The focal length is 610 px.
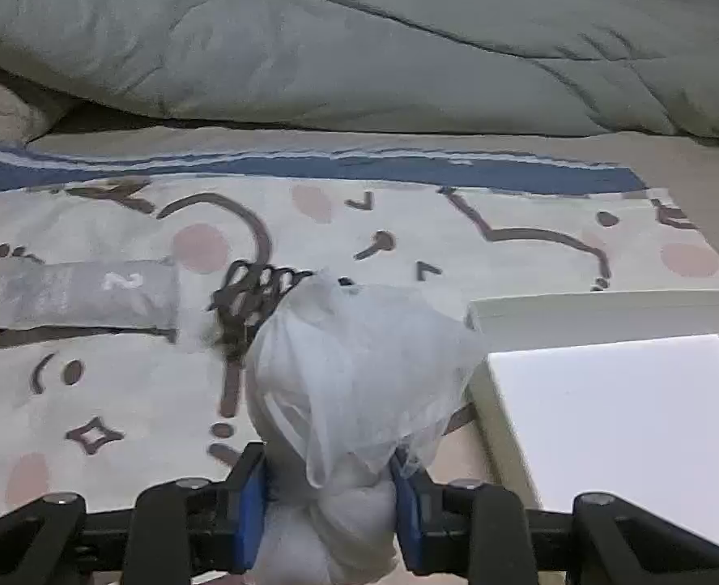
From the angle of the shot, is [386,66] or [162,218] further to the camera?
[386,66]

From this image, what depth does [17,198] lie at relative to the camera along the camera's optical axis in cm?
46.9

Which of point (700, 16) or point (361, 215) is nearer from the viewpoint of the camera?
point (361, 215)

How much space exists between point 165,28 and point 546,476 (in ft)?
1.883

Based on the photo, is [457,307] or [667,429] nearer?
[667,429]

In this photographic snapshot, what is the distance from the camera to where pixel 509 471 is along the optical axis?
12.95 inches

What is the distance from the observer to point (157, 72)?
1.954 feet

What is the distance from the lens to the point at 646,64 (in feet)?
2.428

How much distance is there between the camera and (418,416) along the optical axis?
0.128m

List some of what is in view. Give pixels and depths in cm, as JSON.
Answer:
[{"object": "knotted white plastic bag", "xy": [356, 416], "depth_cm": 12.3}, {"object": "white tray", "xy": [599, 310], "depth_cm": 43.0}, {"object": "grey duvet", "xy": [332, 10], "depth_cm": 66.5}, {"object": "grey sachet", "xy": [85, 298], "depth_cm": 39.0}]

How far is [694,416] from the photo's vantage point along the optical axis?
40.3 centimetres

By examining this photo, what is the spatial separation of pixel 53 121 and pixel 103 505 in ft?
1.642

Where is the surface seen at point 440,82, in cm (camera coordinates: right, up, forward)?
(9.6, 24.6, 67.6)

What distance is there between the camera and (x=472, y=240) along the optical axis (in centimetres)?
51.1

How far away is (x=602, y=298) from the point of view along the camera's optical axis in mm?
424

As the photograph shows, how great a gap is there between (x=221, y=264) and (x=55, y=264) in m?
0.130

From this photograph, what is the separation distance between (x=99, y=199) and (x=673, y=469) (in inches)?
19.50

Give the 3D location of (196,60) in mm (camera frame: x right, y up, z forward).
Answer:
(-174, 254, 607)
